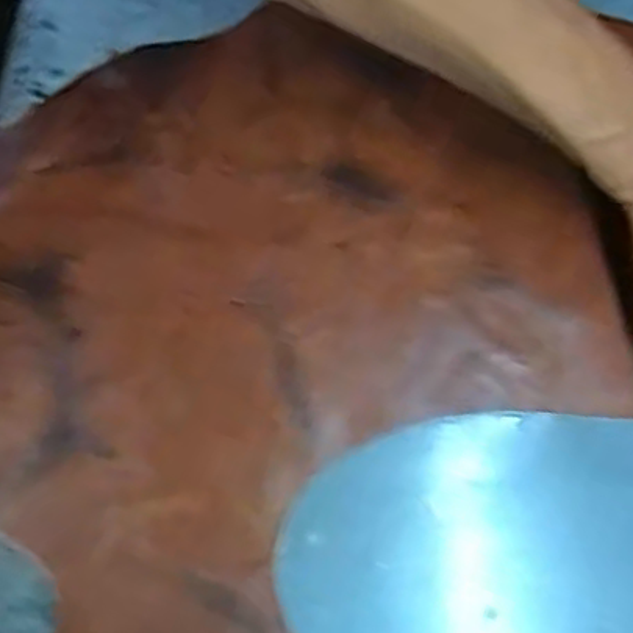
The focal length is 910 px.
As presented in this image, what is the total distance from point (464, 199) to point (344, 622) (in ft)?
0.681

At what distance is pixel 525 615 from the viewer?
1.346 feet

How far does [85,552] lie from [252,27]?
0.894ft

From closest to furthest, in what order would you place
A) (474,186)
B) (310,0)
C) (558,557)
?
(310,0) < (558,557) < (474,186)

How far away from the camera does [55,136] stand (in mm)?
465

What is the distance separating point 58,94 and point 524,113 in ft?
0.819

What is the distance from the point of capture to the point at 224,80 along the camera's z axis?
0.473 m

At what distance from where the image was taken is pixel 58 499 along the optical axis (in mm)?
417

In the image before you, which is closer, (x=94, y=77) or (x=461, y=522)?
(x=461, y=522)

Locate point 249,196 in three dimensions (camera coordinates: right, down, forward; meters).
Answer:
(-0.034, -0.061, 0.459)

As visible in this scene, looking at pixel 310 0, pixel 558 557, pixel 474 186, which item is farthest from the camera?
pixel 474 186

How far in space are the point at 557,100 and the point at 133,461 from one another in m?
0.244

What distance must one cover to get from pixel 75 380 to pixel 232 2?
215 millimetres

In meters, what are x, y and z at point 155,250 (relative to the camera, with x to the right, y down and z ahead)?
(-0.079, -0.033, 0.451)

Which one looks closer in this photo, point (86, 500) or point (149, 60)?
point (86, 500)

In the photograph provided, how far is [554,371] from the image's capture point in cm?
43.7

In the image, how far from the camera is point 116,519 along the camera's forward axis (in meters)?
0.418

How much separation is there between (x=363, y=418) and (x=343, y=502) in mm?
39

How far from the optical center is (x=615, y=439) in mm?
423

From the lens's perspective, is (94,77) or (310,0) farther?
(94,77)

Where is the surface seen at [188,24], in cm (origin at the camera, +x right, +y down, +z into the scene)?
(-6.9, -15.8, 48.2)

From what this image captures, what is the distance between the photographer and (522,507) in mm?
421

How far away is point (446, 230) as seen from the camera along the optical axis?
17.95 inches
